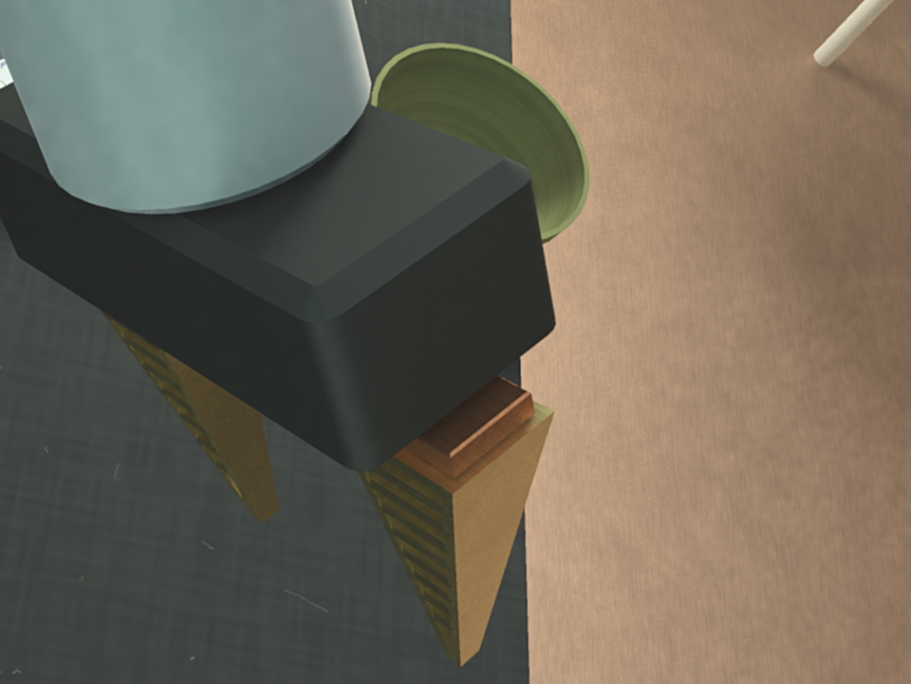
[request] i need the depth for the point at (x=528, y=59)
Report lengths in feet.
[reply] 6.1
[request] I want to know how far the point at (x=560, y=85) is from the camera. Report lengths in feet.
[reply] 6.1
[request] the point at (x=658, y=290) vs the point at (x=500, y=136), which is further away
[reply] point at (x=658, y=290)
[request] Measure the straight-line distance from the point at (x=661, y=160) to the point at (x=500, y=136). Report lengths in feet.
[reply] 3.6
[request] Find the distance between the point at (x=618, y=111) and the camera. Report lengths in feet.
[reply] 6.2
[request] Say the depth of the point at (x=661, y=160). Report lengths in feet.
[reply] 6.1
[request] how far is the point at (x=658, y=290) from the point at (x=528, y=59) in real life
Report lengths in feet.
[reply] 1.1
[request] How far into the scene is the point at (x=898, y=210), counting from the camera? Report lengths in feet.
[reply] 6.7
